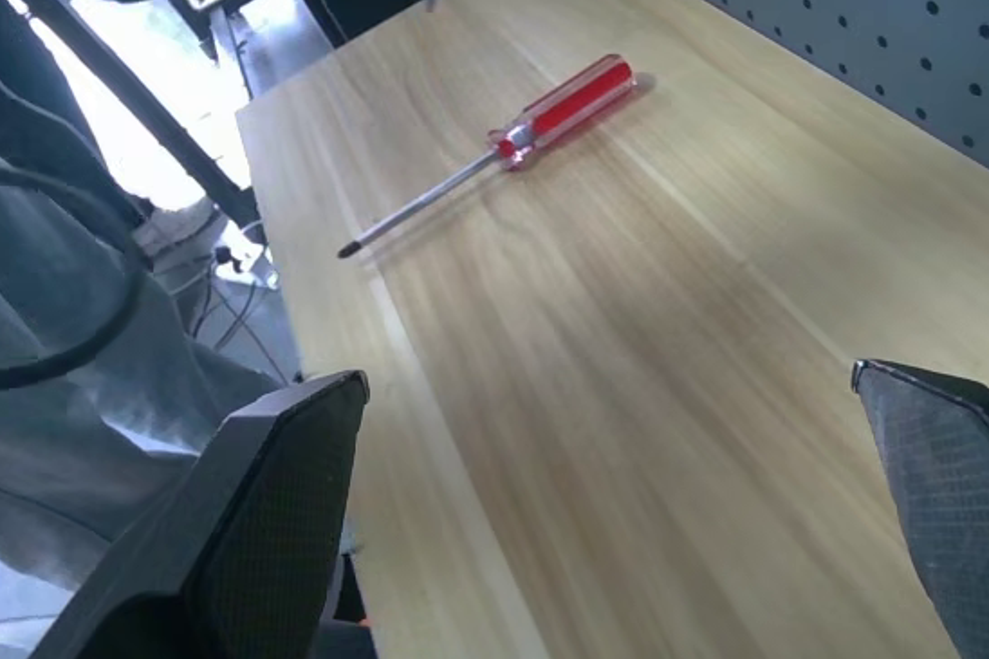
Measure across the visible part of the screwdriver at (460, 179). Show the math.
Physical size ≈ 18.0 cm
Endpoints: (346, 257), (628, 65)
Size in pixels = √((628 - 346)² + (257 - 65)²) = 341 px
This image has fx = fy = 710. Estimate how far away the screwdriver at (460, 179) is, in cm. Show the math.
Depth = focal length × physical size / size in pixels = 710 × 18.0 / 341 = 37.5 cm
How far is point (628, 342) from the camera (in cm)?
28.9
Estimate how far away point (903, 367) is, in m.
0.10
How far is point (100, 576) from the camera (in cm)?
6.0
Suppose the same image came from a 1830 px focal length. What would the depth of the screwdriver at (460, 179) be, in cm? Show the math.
Depth = focal length × physical size / size in pixels = 1830 × 18.0 / 341 = 96.6 cm
